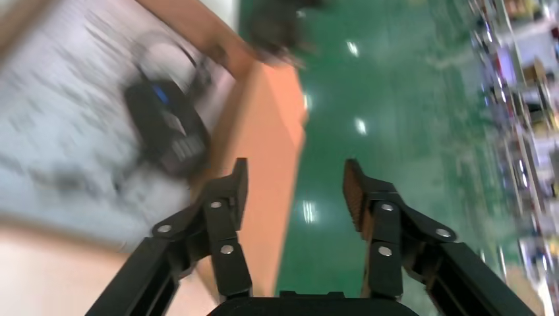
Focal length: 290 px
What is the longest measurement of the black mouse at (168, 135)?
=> 9.7 cm
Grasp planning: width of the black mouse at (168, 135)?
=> 5.5 cm
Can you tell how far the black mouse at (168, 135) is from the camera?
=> 25.9 cm
